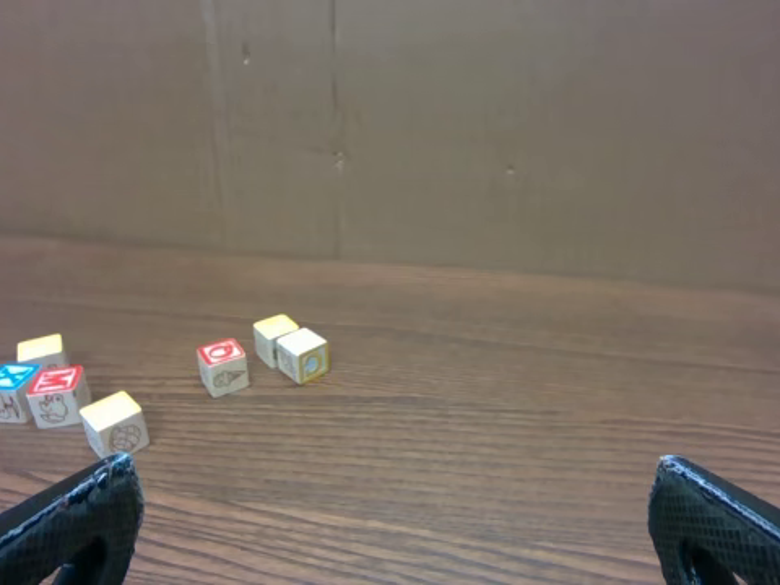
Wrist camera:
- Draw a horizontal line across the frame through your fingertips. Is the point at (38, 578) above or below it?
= below
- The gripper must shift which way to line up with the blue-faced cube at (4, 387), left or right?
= left
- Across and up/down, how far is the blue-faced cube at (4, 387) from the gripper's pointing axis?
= left 0.273 m / down 0.142 m
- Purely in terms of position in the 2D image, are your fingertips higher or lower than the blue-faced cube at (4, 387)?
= lower
